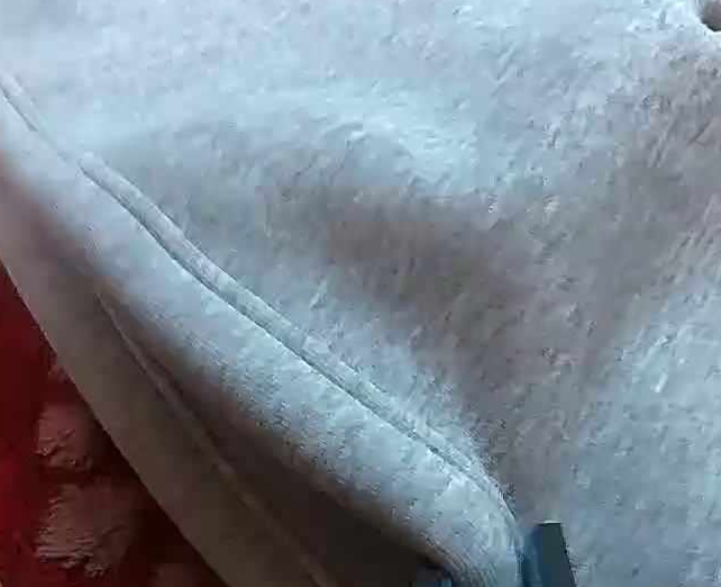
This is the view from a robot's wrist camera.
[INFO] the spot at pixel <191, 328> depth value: 12.2 cm
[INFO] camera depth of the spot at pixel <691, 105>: 13.6 cm
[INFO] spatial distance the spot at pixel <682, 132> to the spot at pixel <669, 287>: 3.6 cm
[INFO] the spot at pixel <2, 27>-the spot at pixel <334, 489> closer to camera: The spot at pixel <334, 489>
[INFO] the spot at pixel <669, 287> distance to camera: 13.0 cm
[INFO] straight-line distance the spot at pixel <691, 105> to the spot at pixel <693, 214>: 2.5 cm
